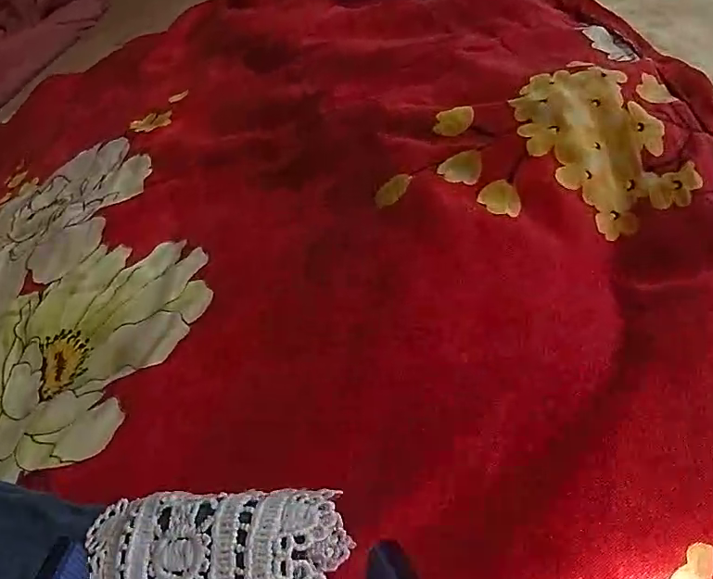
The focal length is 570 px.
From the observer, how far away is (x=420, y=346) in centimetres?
16.3

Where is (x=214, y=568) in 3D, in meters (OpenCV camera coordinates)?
(-0.029, 0.058, 0.106)

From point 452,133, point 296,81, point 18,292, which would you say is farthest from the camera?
point 296,81

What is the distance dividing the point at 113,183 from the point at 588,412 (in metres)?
0.293

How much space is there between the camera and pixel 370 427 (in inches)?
6.01

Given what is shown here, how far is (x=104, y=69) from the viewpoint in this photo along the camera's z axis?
21.11 inches

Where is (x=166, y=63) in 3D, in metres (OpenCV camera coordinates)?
(-0.158, -0.212, 0.469)

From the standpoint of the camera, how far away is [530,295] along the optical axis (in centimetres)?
16.5

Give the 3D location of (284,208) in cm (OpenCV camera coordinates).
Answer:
(-3.1, -3.6, 24.8)

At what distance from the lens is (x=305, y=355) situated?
17.7cm

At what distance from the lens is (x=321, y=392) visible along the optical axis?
165mm

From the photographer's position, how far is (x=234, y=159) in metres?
0.294

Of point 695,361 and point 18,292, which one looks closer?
point 695,361

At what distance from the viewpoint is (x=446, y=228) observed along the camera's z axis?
0.185 m

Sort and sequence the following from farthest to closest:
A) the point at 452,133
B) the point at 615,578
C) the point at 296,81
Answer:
the point at 296,81
the point at 452,133
the point at 615,578

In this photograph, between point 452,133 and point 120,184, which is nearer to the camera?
point 452,133

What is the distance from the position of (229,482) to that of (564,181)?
0.484 feet

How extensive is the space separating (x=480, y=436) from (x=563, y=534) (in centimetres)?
3.5

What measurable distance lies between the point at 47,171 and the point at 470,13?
12.97 inches

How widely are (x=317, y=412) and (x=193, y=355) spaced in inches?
2.37

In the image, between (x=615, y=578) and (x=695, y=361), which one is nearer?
(x=615, y=578)

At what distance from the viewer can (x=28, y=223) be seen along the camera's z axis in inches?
12.79

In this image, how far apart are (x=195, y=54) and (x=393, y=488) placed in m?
0.434
